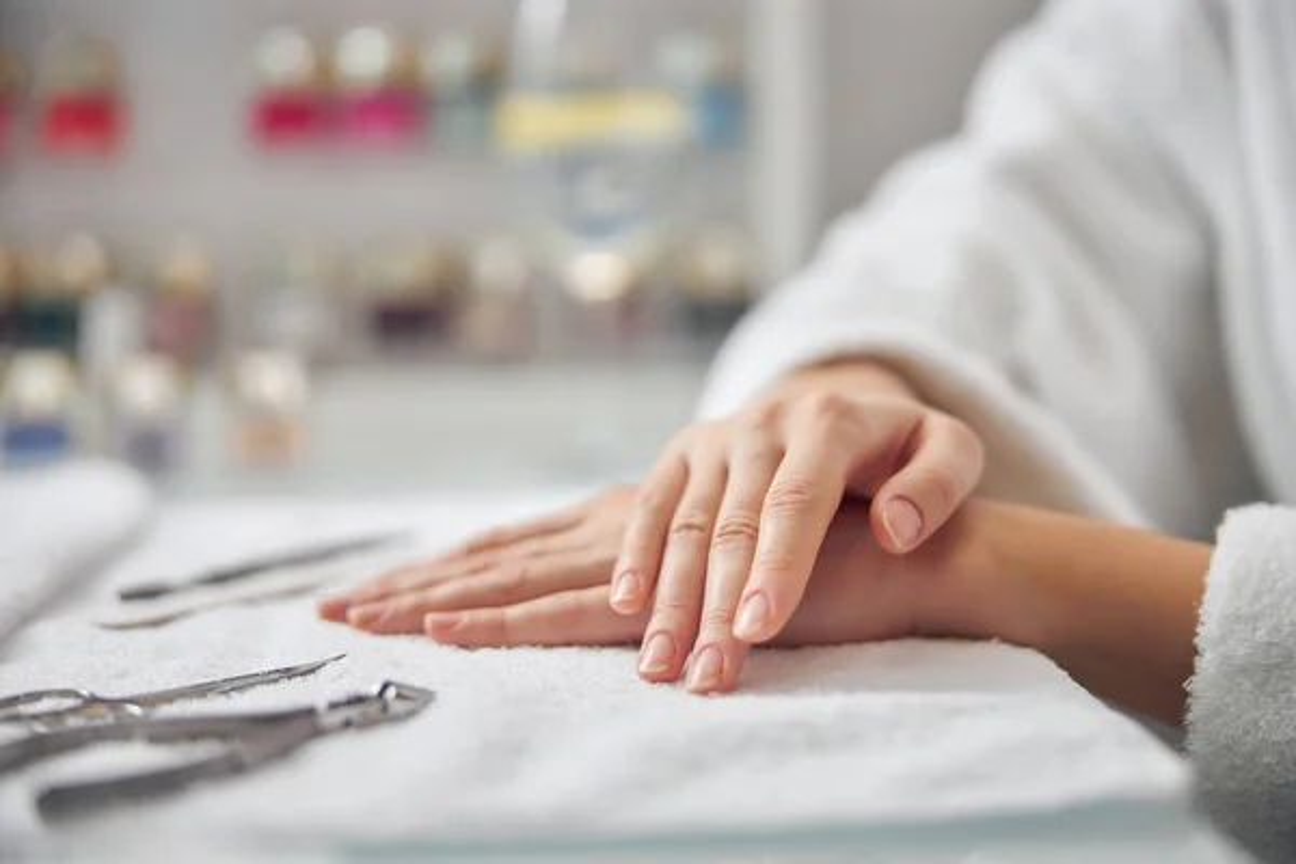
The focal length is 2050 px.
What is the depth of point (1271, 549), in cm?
50.2
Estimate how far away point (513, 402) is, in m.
1.352
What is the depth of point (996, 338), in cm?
74.6
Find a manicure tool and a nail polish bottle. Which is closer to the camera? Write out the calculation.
Manicure tool: pixel (258, 567), depth ~ 61.3 cm
Nail polish bottle: pixel (184, 307), depth ~ 138.8 cm
Depths: 61.3 < 138.8
Closer to the camera: manicure tool
